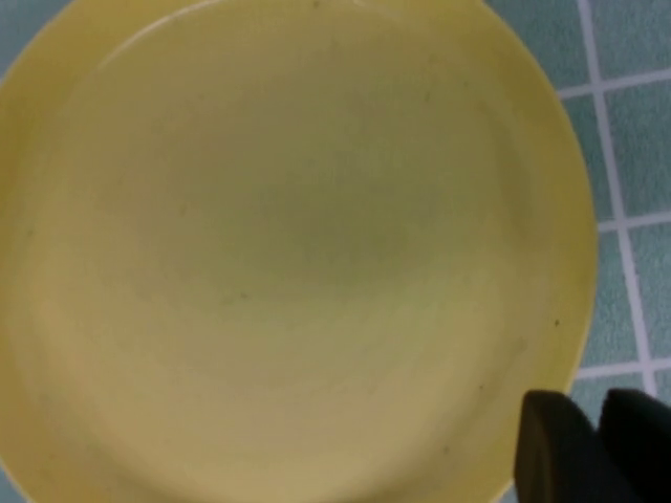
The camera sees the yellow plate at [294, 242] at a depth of 0.20 m.
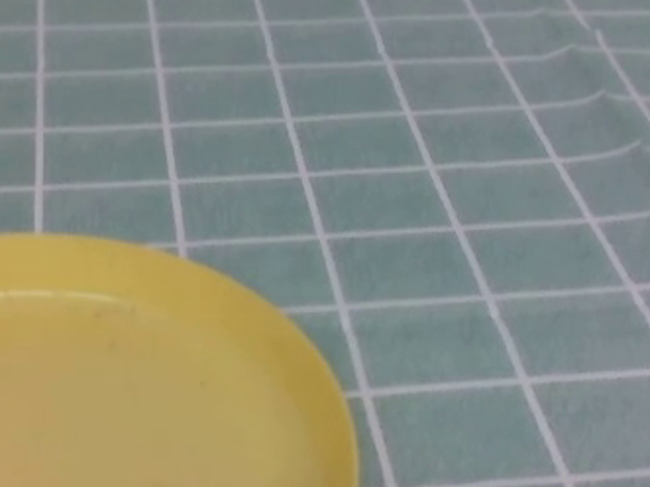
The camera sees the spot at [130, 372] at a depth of 0.33 m.
